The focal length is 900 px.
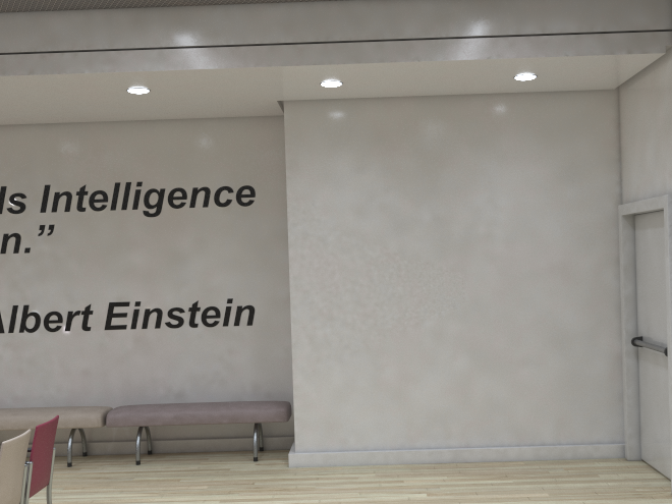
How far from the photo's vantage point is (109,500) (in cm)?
761

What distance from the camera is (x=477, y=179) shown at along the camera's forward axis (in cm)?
862

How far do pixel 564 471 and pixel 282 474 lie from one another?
2.56 metres

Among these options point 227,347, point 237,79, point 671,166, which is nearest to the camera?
point 671,166

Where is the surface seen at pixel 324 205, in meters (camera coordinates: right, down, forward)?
(-0.11, -0.45, 8.67)

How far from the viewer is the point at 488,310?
339 inches

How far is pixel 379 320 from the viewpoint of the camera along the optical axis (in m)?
8.64

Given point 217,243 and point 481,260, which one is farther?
point 217,243

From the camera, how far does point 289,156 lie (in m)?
8.68

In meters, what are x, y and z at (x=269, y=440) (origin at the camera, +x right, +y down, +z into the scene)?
(-0.70, 1.98, 9.45)

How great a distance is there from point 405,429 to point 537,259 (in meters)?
2.06

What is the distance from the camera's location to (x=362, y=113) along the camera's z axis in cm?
866

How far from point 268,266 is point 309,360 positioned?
1332mm

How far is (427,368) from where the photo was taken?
28.3 ft

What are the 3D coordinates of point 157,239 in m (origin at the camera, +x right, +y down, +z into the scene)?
(-1.88, -0.13, 9.57)

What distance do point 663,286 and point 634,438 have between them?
1.64 metres

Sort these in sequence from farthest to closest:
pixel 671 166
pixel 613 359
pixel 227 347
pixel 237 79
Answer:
pixel 227 347
pixel 613 359
pixel 237 79
pixel 671 166

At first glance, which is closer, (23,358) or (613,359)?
(613,359)

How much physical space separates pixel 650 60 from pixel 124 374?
19.7 ft

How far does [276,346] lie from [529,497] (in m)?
3.33

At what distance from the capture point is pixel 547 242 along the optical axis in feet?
28.2

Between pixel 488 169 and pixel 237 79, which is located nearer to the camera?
pixel 237 79

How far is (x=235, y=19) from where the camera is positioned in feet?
23.5
